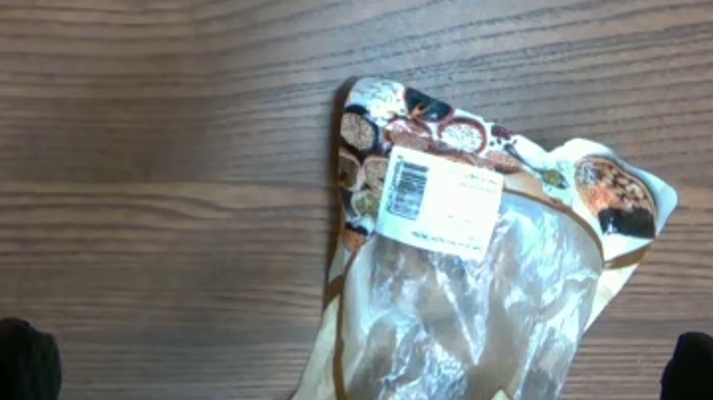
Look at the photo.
1. Do I correct left or right to get aligned with the snack bag seen at (500, 228)?
Right.
2. How far ahead along the tool axis is the snack bag seen at (500, 228) from the TCP? (Unit: mm)
155 mm.
3. Measure how far the white barcode label is from the gripper's fingertips. (Unit: mm)
179 mm.
